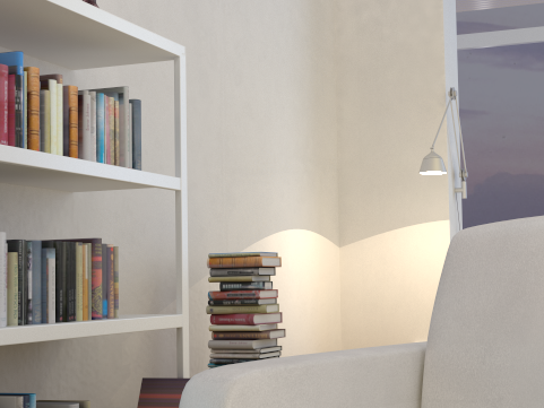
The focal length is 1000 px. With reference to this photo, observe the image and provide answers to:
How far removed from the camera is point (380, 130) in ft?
20.3

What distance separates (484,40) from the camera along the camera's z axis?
28.1 ft

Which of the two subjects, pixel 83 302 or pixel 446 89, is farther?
pixel 446 89

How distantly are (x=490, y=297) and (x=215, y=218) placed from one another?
2.73 m

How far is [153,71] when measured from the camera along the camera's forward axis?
4.25 metres

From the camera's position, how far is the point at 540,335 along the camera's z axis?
6.44ft

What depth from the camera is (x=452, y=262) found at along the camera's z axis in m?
2.21

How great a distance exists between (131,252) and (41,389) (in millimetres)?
744

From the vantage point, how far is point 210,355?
4142 millimetres

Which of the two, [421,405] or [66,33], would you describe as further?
[66,33]

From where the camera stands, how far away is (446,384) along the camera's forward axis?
209 cm

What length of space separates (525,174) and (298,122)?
8.34 metres

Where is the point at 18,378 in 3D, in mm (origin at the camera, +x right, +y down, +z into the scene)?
(-820, 568, 3361)

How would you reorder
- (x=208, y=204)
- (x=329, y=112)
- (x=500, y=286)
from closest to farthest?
(x=500, y=286) → (x=208, y=204) → (x=329, y=112)

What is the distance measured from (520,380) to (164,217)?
2.52 m

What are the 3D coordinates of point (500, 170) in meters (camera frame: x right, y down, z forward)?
(3.07, -0.46, 13.28)

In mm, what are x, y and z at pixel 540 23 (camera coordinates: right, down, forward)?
(3842, -2601, 14125)

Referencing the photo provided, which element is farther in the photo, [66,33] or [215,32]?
[215,32]

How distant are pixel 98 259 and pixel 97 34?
71 cm

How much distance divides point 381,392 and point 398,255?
13.3 ft

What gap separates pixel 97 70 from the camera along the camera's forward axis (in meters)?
3.87

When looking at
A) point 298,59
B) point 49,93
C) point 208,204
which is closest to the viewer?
point 49,93

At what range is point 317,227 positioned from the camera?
591 cm
